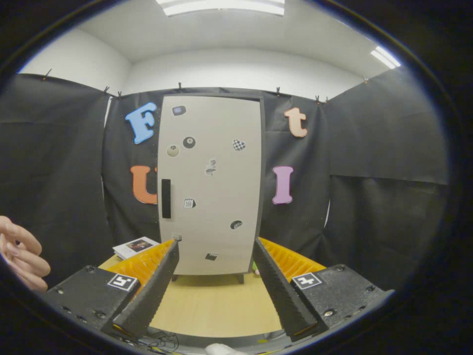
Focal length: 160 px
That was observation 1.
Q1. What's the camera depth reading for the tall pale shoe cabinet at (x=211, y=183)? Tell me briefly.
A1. Somewhere near 0.553 m.

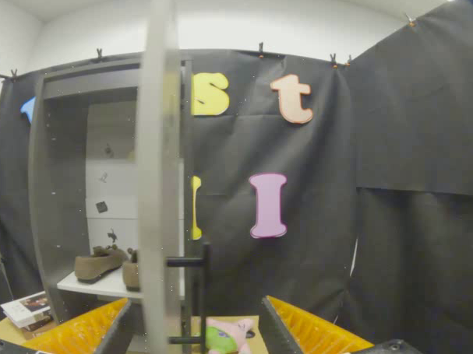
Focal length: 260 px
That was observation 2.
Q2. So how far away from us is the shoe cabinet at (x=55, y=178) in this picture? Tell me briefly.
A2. It's roughly 0.553 m from the lens.

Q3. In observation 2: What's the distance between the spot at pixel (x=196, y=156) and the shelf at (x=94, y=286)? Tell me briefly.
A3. ~0.695 m

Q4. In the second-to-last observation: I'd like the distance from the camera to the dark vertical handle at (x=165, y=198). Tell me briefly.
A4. Looks like 0.525 m.

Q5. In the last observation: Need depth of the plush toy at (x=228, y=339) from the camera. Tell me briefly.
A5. Around 0.623 m.

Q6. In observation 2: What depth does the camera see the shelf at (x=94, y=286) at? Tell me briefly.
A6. 0.512 m or so.

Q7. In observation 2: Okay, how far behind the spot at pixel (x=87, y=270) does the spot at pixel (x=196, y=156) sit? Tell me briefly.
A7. Depth difference is 0.512 m.

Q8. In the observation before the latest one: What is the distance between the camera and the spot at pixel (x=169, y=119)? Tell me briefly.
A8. Estimated at 0.526 m.

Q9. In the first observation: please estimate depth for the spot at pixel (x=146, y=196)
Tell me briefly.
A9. It's 1.002 m away.

